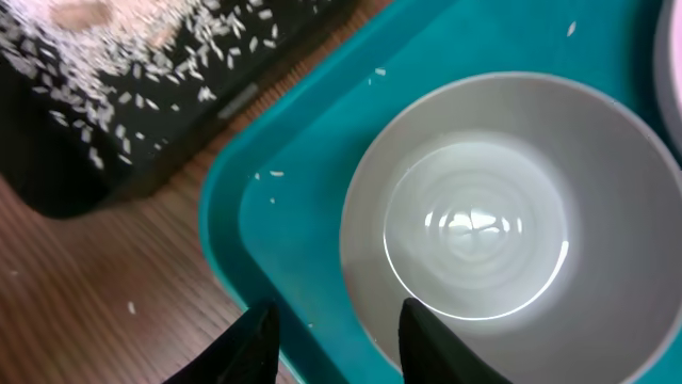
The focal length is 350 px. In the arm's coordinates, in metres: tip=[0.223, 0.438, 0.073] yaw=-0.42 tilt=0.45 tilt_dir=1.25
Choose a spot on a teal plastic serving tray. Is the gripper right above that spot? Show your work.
Teal plastic serving tray: at (278, 225)
Going straight down, the gripper lands at: (343, 280)
Offset right in the image ~ -0.034 m
Offset up in the image ~ 0.019 m
Image right, in the arm's axes = (cos(yaw), sin(yaw)) = (cos(-0.42), sin(-0.42)) = (0.913, -0.408)
Image up, in the arm's axes = (-sin(yaw), cos(yaw)) = (0.408, 0.913)
Move = offset right * image right + offset up * image up = -0.034 * (0.913, -0.408) + 0.019 * (0.408, 0.913) = (-0.023, 0.031) m
New position = tip + move = (0.223, 0.438) + (-0.023, 0.031) = (0.200, 0.469) m
Distance to move = sqrt((-0.023)**2 + 0.031**2) = 0.039 m
Lined up (within 0.02 m)? 0.039 >= 0.02, so no
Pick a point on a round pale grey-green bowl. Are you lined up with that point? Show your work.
Round pale grey-green bowl: at (474, 228)
Going straight down, the gripper lands at: (343, 280)
Offset right in the image ~ 0.062 m
Offset up in the image ~ 0.019 m
Image right, in the arm's axes = (cos(yaw), sin(yaw)) = (cos(-0.42), sin(-0.42)) = (0.913, -0.408)
Image up, in the arm's axes = (-sin(yaw), cos(yaw)) = (0.408, 0.913)
Move = offset right * image right + offset up * image up = 0.062 * (0.913, -0.408) + 0.019 * (0.408, 0.913) = (0.064, -0.008) m
New position = tip + move = (0.223, 0.438) + (0.064, -0.008) = (0.287, 0.430) m
Distance to move = sqrt(0.064**2 + (-0.008)**2) = 0.064 m
Lined up (within 0.02 m)? 0.064 >= 0.02, so no
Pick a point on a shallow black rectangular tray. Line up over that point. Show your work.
Shallow black rectangular tray: at (129, 140)
Going straight down, the gripper lands at: (343, 280)
Offset right in the image ~ -0.115 m
Offset up in the image ~ 0.062 m
Image right, in the arm's axes = (cos(yaw), sin(yaw)) = (cos(-0.42), sin(-0.42)) = (0.913, -0.408)
Image up, in the arm's axes = (-sin(yaw), cos(yaw)) = (0.408, 0.913)
Move = offset right * image right + offset up * image up = -0.115 * (0.913, -0.408) + 0.062 * (0.408, 0.913) = (-0.080, 0.104) m
New position = tip + move = (0.223, 0.438) + (-0.080, 0.104) = (0.143, 0.542) m
Distance to move = sqrt((-0.080)**2 + 0.104**2) = 0.131 m
Lined up to begin with (within 0.02 m)? 0.131 >= 0.02, so no
